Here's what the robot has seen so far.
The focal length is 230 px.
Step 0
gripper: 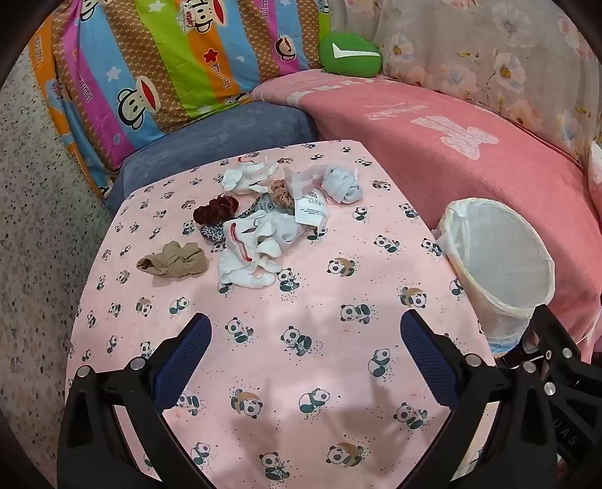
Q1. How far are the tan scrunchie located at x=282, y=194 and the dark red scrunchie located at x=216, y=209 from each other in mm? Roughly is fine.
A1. 105mm

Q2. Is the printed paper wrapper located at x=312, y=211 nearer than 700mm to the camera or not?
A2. yes

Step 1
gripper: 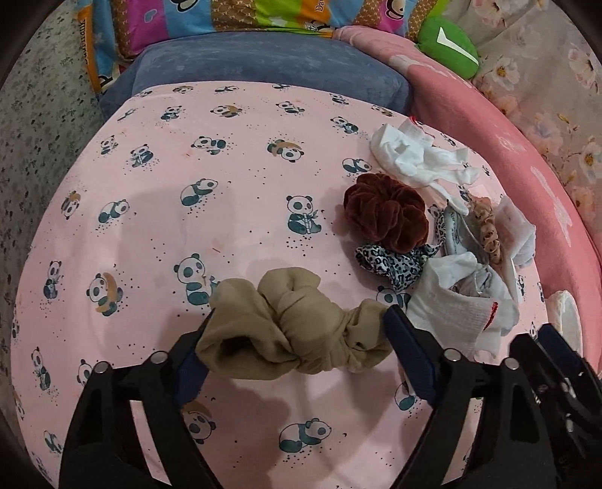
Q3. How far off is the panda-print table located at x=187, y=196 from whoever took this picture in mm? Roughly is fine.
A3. 162mm

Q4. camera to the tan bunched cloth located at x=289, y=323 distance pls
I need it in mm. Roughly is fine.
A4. 99mm

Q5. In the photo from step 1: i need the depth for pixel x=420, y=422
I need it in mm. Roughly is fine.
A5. 116mm

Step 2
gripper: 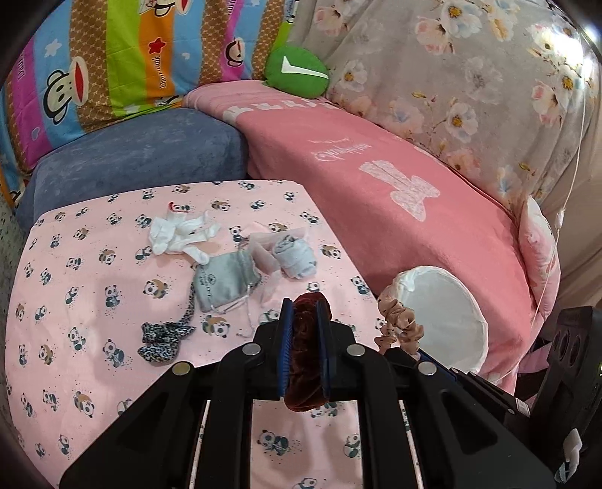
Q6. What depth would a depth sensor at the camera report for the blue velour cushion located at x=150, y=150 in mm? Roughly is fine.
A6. 495mm

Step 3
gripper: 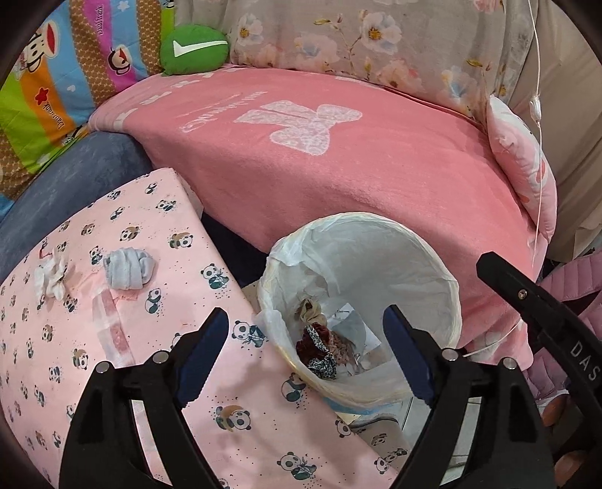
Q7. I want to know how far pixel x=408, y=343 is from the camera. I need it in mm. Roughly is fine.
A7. 85mm

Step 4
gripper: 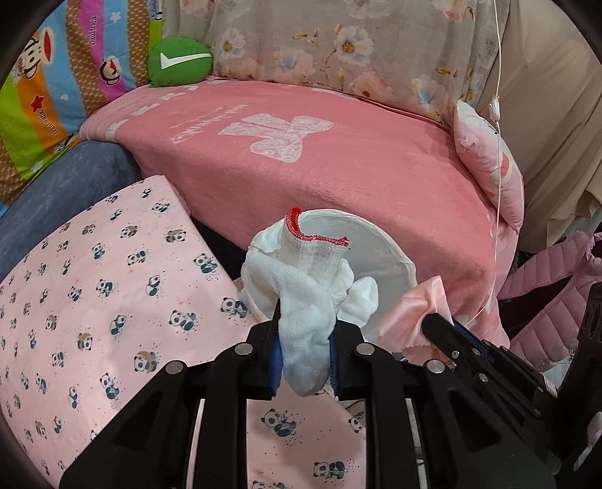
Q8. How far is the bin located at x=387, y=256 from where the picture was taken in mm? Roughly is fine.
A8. 372mm

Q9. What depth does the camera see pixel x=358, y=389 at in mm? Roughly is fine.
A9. 63mm

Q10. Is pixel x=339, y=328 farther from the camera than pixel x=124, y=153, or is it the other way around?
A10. pixel x=124, y=153

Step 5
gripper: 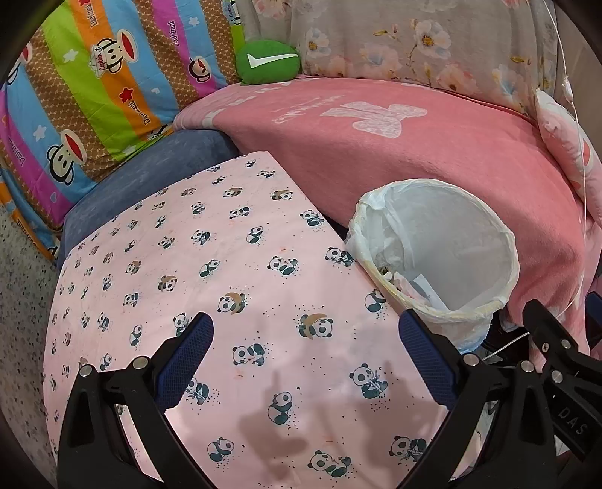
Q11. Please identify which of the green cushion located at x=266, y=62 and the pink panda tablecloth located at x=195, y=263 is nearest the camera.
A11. the pink panda tablecloth

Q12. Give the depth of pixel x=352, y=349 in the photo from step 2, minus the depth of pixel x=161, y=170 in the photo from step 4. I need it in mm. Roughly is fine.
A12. -429mm

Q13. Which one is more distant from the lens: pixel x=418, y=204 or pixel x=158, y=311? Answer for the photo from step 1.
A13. pixel x=418, y=204

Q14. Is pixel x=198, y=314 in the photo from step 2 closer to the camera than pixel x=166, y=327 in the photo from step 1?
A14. no

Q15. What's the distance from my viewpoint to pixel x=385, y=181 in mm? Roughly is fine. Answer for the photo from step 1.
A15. 176mm

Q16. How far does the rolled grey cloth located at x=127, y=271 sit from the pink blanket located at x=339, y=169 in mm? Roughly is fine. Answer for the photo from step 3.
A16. 320mm

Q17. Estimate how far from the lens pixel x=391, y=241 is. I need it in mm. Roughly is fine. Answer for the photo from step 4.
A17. 359mm

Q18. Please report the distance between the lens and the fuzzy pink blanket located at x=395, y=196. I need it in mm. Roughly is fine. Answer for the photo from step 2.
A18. 516mm

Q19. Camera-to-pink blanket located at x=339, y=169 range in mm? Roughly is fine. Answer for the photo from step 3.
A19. 338mm

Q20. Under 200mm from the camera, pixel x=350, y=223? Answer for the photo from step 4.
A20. no

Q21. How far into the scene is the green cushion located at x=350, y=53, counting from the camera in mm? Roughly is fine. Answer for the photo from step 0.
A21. 903mm

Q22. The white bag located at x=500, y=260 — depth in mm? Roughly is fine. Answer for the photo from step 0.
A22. 373mm

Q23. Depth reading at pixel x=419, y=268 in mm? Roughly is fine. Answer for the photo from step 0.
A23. 284mm

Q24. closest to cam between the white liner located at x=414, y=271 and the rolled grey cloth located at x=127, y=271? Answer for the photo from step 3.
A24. the rolled grey cloth

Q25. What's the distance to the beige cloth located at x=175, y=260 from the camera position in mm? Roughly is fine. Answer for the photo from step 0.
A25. 290mm

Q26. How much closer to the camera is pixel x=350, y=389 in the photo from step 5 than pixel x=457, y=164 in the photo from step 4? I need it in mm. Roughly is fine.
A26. 377mm

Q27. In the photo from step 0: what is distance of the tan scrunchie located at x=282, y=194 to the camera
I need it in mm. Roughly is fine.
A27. 345mm

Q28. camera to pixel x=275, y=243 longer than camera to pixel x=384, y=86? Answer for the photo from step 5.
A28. no

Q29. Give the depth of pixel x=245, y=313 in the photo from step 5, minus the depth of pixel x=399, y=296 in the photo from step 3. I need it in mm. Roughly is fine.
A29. -123mm

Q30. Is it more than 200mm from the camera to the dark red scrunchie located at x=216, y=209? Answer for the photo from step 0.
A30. yes

